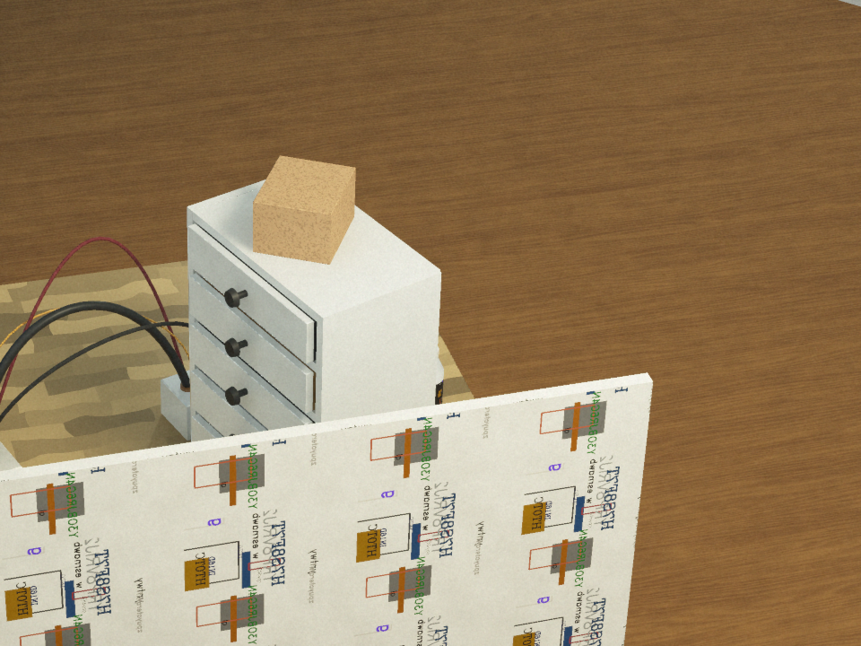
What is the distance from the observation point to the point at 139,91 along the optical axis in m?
6.297

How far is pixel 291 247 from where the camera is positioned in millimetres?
3464

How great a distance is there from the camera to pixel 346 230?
3.534m

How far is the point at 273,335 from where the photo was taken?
3463 mm

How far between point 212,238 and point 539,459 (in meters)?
0.620

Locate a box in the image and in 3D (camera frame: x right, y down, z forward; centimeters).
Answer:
(304,210), at (-17.1, -15.3, 342.6)

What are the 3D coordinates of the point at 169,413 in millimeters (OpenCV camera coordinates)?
(-399, 138, 3862)

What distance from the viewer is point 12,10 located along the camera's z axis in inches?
260.75

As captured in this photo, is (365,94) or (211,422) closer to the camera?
(211,422)

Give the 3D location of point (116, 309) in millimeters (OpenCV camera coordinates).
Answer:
(-459, -19, 3681)

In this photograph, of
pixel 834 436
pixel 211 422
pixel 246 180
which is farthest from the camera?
pixel 246 180

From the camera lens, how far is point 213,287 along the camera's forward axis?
358.9cm

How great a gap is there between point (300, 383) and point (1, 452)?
1.692 feet

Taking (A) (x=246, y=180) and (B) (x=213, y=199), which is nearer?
(B) (x=213, y=199)

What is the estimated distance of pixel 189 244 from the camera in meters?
3.579

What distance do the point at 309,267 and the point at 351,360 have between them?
141 millimetres

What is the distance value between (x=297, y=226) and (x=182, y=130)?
2.755 m

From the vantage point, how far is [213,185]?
5941mm
